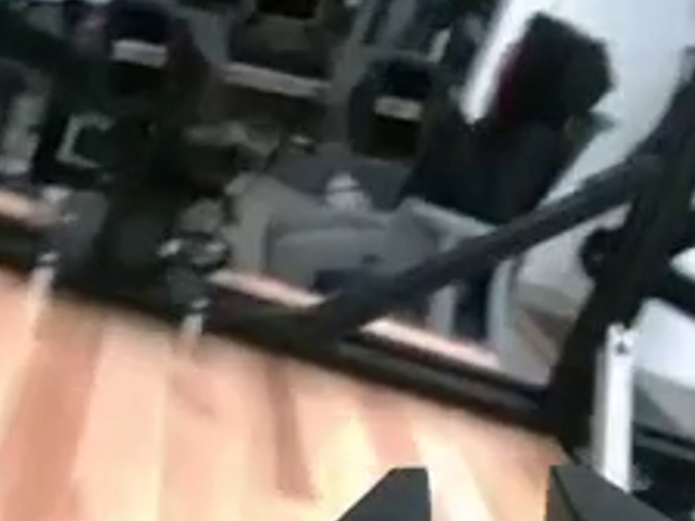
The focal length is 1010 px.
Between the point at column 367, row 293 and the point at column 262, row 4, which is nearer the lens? Of the point at column 262, row 4 and the point at column 367, row 293, the camera is closer to the point at column 262, row 4.
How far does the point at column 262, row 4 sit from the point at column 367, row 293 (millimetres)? Measured in 3D, the distance from the point at column 367, row 293 to the point at column 262, row 4 is 254 millimetres.
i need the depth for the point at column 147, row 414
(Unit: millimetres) In camera coordinates, the point at column 147, row 414 has a depth of 584 millimetres.
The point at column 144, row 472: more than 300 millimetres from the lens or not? Yes
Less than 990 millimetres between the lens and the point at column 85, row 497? Yes
